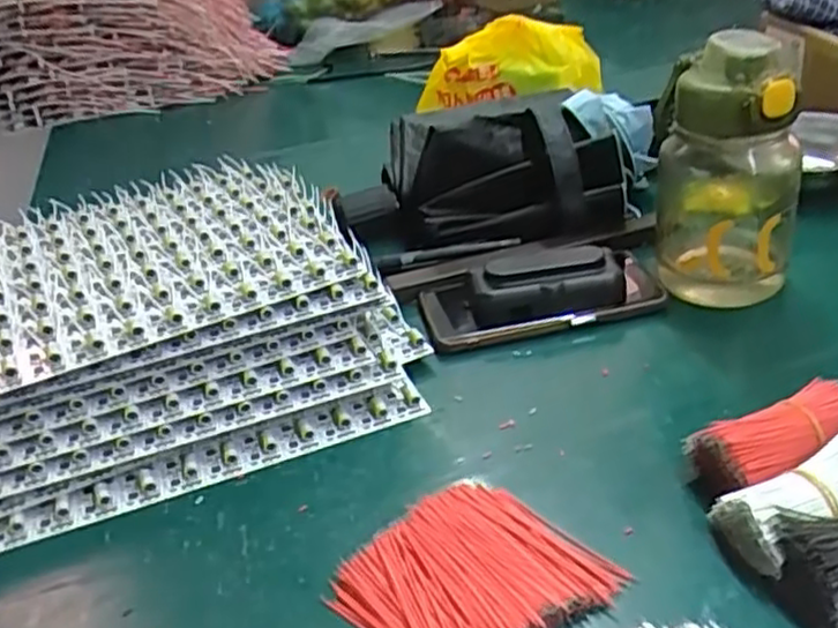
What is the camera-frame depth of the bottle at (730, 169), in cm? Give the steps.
Edge pixels: (737, 28), (723, 309)
True size parallel to the image plane ~ 18.5 cm
Size in pixels = sqrt((737 - 723)**2 + (309 - 28)**2) = 281 px
Focal length ~ 790 px
Distance from the camera = focal length * true size / size in pixels = 790 * 18.5 / 281 = 52.0 cm
